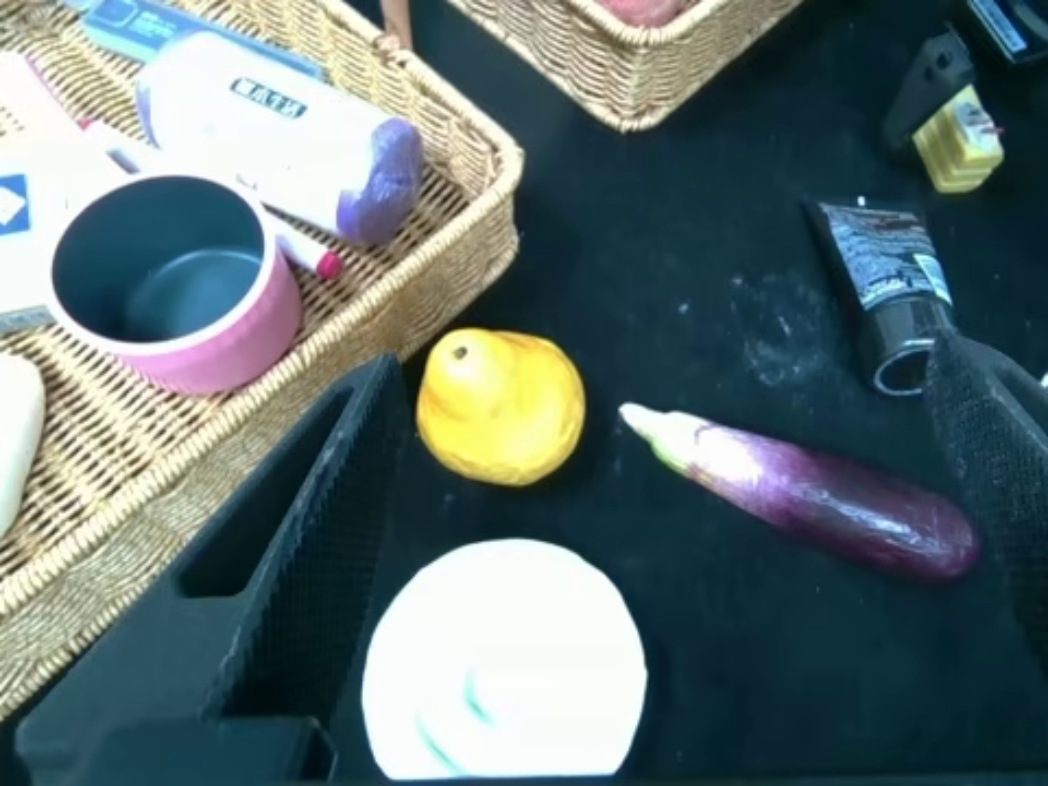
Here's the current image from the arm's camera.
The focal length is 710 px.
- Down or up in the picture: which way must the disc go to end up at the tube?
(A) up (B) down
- (A)
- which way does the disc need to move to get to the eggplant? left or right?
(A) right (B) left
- (A)
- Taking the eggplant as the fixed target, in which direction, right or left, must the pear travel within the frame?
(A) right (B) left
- (A)
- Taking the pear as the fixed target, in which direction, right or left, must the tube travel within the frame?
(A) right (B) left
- (B)
